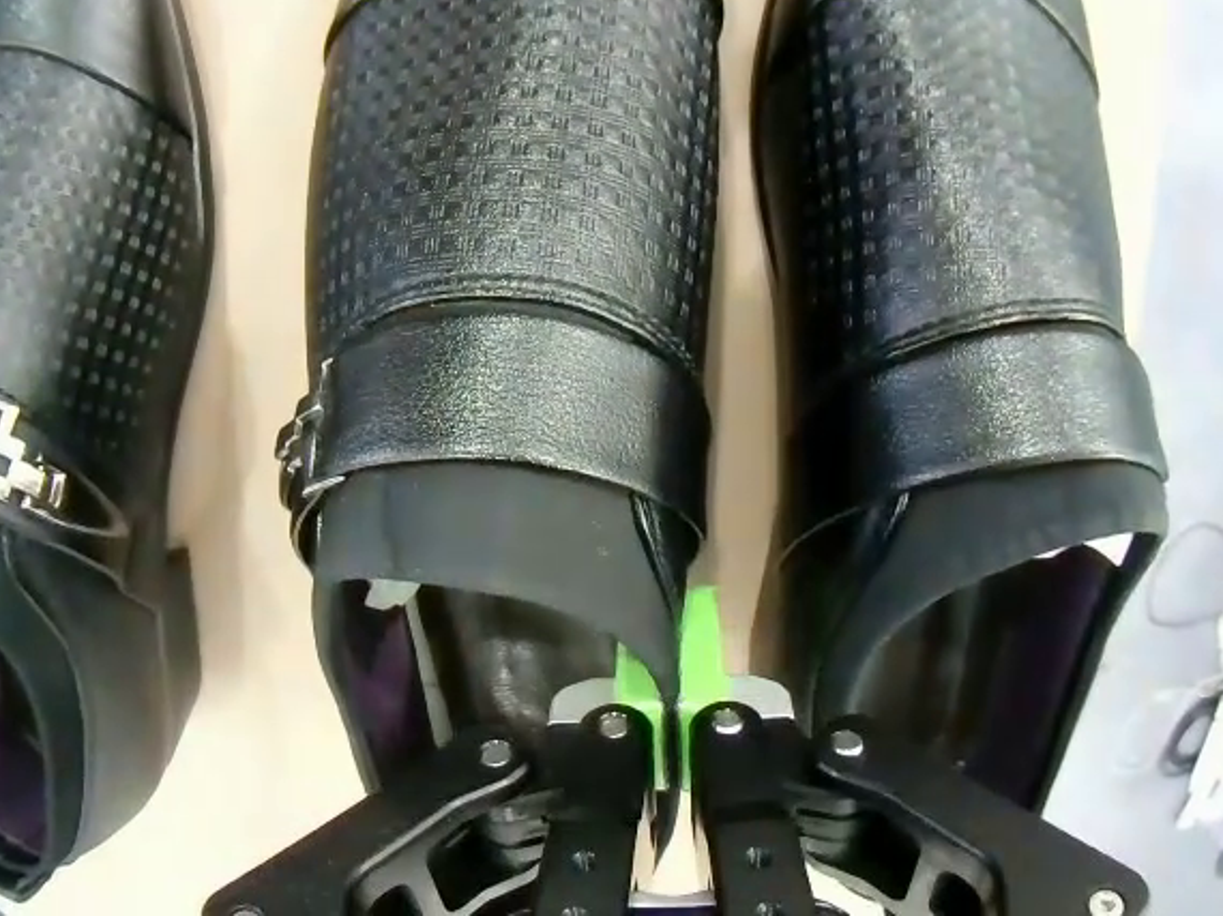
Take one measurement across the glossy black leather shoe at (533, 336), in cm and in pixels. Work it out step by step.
Physical span ≈ 6.9 cm
Edge pixels: (310, 330), (705, 341)
Span in the image = √((705 − 310)² + (341 − 330)²) = 395 px
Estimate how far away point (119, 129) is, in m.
0.14
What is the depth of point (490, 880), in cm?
9.3
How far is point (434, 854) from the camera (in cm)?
8.2
